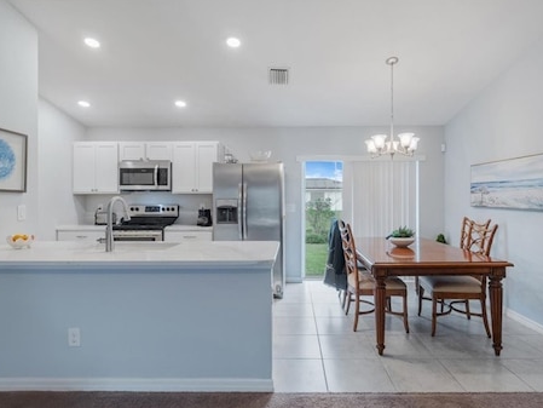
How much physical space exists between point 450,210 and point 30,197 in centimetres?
506

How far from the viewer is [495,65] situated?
3478mm

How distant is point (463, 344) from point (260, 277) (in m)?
1.96

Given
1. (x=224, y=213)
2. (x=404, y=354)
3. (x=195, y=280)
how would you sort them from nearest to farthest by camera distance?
(x=195, y=280)
(x=404, y=354)
(x=224, y=213)

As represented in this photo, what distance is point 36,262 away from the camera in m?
2.15

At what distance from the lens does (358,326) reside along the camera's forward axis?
3265 millimetres

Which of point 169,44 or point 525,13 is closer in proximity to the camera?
point 525,13

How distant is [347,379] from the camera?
2279mm

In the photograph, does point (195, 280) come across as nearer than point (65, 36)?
Yes

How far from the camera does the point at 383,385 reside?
7.15ft

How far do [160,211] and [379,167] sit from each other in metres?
3.33

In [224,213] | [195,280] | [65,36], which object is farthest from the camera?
[224,213]

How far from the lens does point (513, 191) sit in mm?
3333

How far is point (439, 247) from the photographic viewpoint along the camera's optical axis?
3.38m

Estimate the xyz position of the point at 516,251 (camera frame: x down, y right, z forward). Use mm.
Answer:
(493, 2567, 3351)

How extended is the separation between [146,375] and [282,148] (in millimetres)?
3707

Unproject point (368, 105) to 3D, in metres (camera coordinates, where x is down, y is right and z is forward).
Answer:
(-1.31, 1.32, 4.52)

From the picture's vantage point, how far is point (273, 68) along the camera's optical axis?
12.2 feet

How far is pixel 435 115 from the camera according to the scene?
4734mm

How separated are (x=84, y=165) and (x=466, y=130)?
5.23 m

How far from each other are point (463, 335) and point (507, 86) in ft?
8.66

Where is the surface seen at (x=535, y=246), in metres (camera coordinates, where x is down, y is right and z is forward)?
(0.41, 2.54, 3.08)

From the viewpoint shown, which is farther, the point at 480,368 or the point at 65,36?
the point at 65,36
